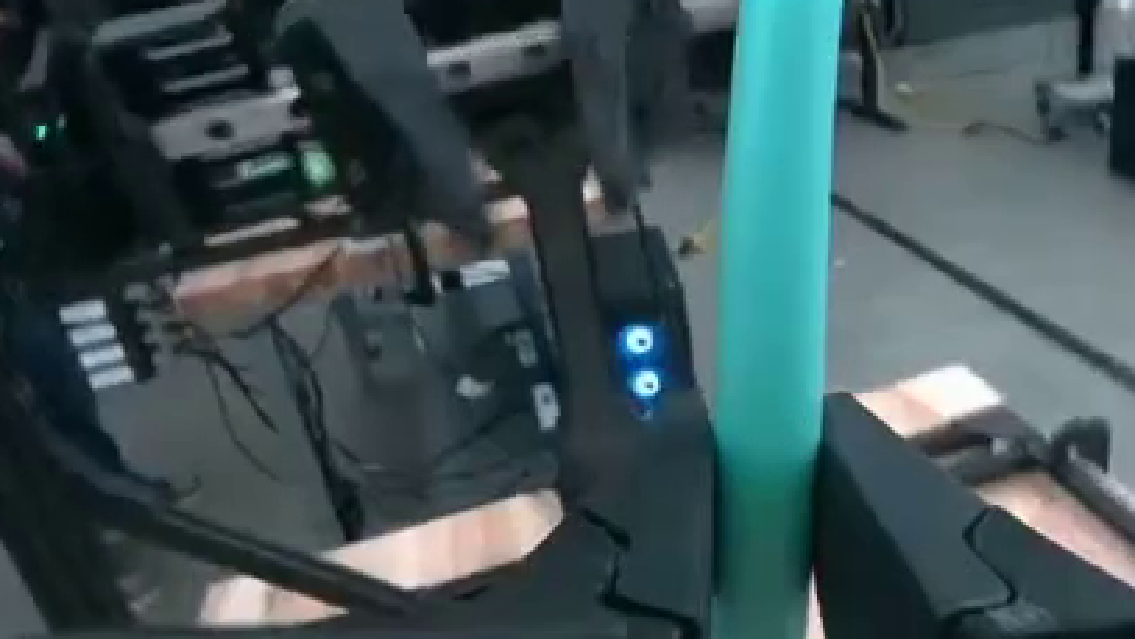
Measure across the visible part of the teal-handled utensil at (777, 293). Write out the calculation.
Actual span ~ 1.1 cm
Edges: (719, 290), (828, 296)
Span in pixels = sqrt((828 - 719)**2 + (296 - 290)**2) = 109 px
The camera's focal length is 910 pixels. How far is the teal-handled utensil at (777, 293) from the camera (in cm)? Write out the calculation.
Depth = focal length * actual span / span in pixels = 910 * 1.1 / 109 = 9.2 cm
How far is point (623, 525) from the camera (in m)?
0.072
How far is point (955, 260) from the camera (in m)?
3.194
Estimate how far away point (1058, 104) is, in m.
4.398
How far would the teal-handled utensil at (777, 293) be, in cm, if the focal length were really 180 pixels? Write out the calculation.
Depth = focal length * actual span / span in pixels = 180 * 1.1 / 109 = 1.8 cm
